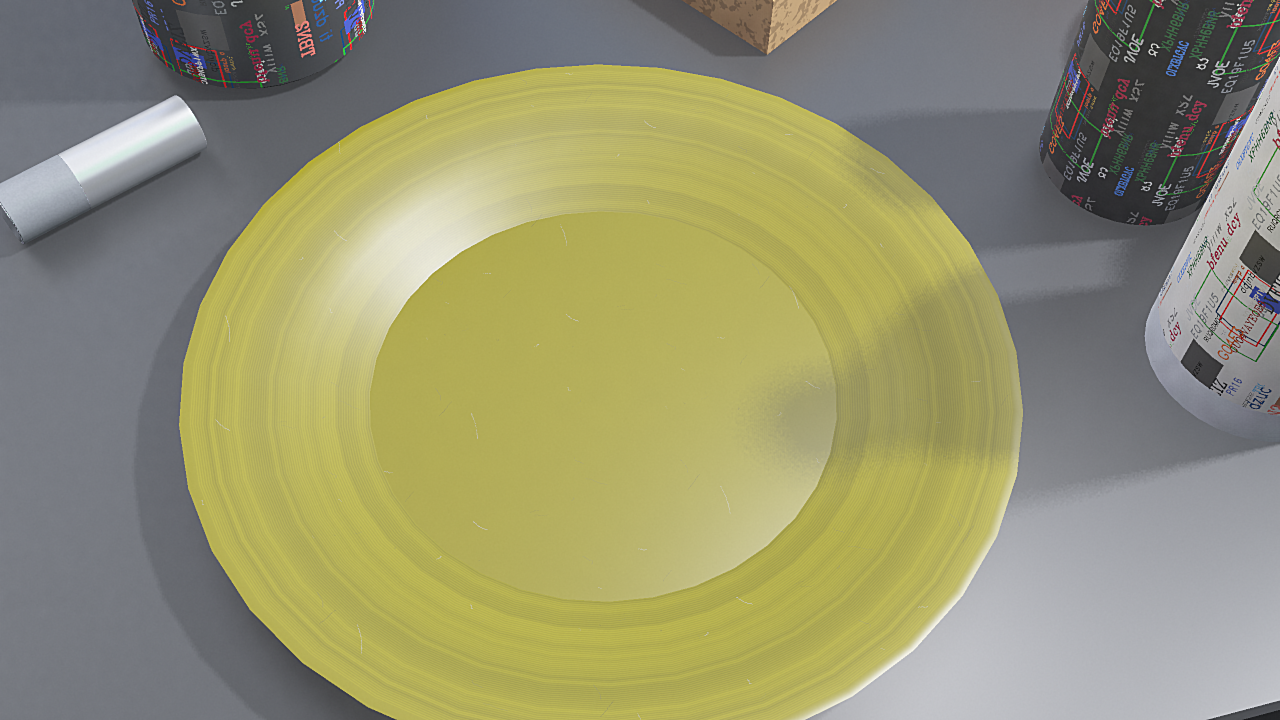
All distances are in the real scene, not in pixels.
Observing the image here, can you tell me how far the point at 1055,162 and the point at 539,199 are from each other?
179 millimetres

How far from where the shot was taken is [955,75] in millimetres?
552

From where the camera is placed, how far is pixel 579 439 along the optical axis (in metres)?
0.451

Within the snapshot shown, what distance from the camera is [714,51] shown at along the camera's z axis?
55.6cm

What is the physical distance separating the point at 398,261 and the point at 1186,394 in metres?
0.258

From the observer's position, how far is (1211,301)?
435 mm

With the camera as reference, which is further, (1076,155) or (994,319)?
(1076,155)

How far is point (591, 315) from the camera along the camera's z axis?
1.570 feet

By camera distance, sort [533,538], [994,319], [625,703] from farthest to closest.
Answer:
[994,319] > [533,538] > [625,703]

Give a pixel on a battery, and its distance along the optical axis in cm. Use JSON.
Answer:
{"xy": [100, 168], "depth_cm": 49.2}

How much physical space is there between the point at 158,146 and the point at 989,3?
1.043 feet

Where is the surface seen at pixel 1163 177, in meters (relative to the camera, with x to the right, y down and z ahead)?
(0.173, -0.060, 0.483)

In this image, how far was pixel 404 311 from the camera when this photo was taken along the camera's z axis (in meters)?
0.478

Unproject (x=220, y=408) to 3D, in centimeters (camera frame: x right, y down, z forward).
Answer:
(-12.5, 1.4, 43.8)

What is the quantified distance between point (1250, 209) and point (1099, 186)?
0.303 ft

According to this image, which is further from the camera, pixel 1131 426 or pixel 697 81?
pixel 697 81

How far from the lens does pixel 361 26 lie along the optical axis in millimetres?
545

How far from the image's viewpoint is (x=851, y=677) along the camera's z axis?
39.1cm
